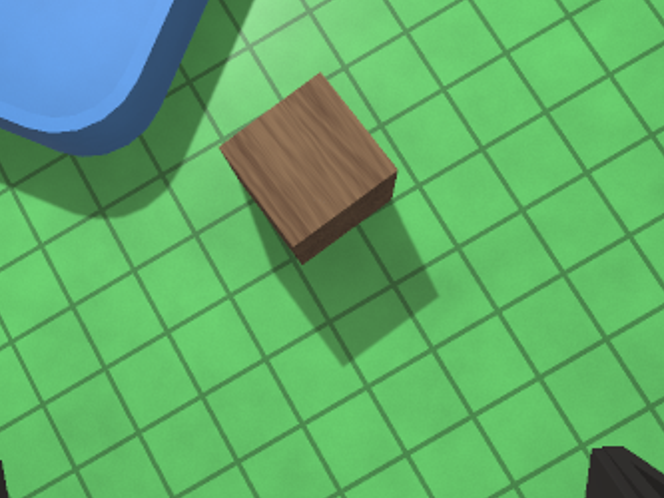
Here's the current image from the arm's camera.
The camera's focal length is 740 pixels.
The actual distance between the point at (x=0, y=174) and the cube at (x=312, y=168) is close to 0.15 meters.
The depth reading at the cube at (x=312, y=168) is 0.27 meters.
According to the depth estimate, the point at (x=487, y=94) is 0.32 meters from the camera.
